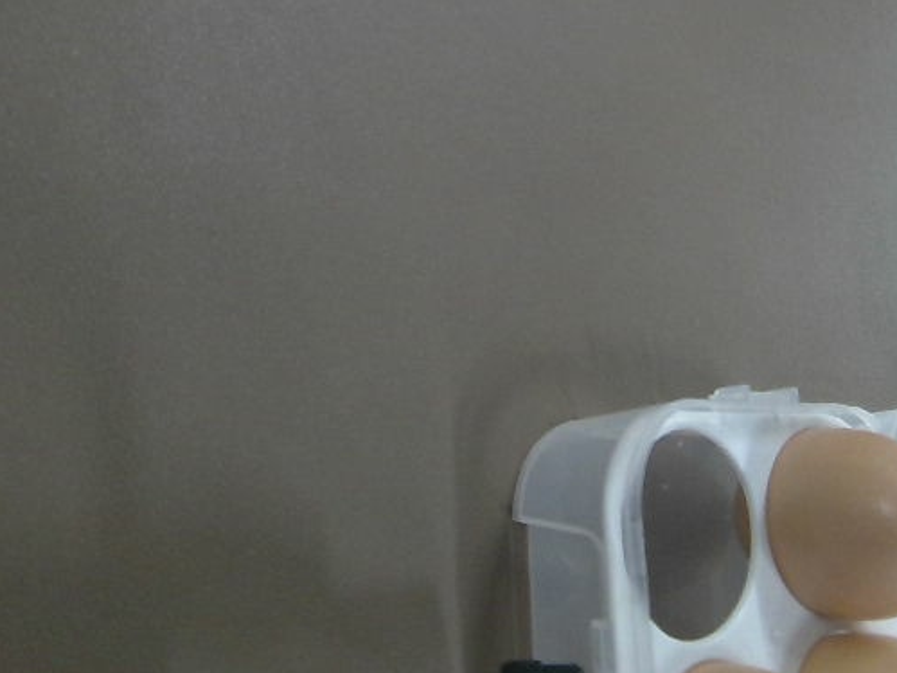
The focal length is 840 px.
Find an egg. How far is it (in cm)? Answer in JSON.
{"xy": [865, 517], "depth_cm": 17.8}
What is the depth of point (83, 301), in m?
0.143
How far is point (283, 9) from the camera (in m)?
0.180
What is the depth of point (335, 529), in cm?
16.1
